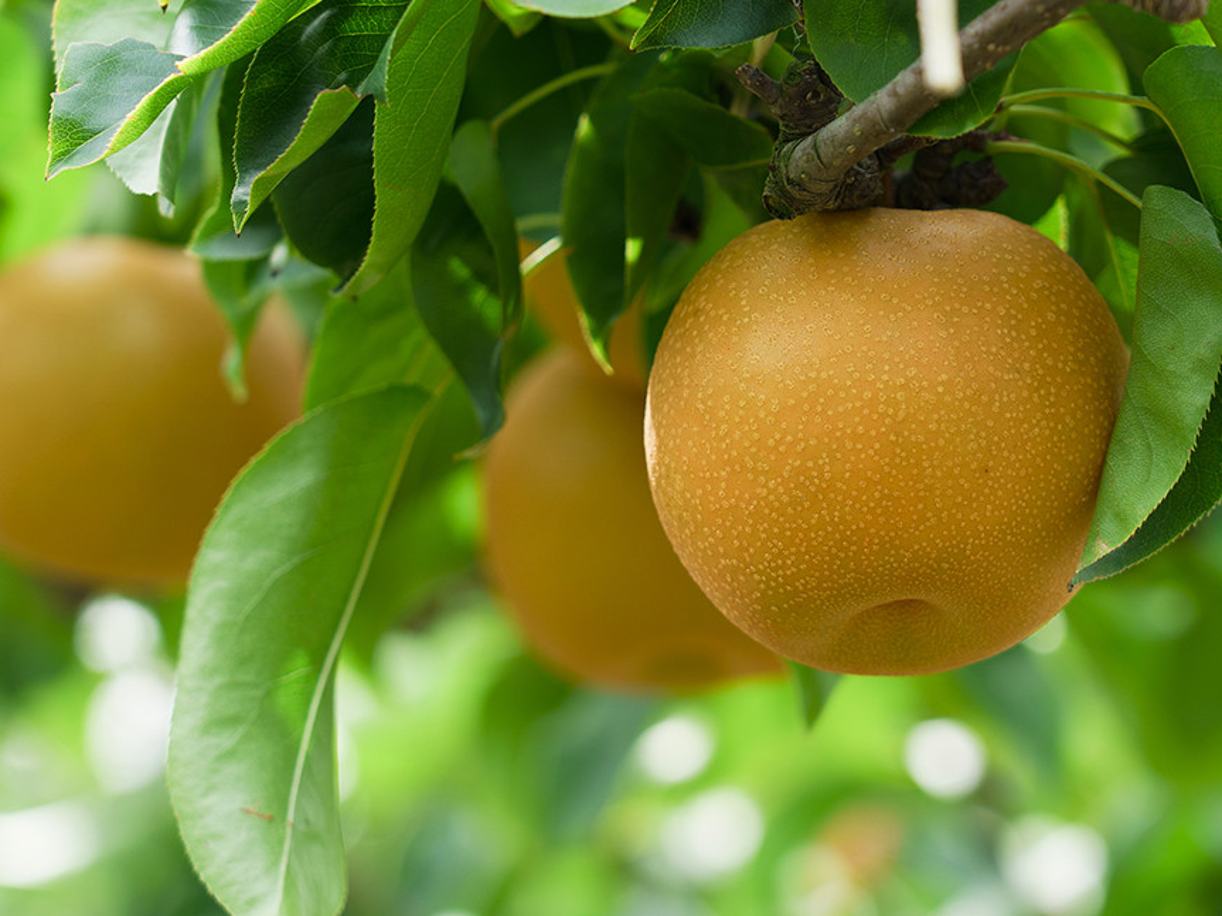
How wide do my fingers need to spread to hold the ripe golden pear at <887, 432>?
A: 9.3 cm
B: 2.3 cm
C: 18.7 cm
D: 4.7 cm
=> A
What's the z-distance of the ripe golden pear at <887, 432> from the camera?
A: 39.0 cm
B: 133.7 cm
C: 72.2 cm
=> A
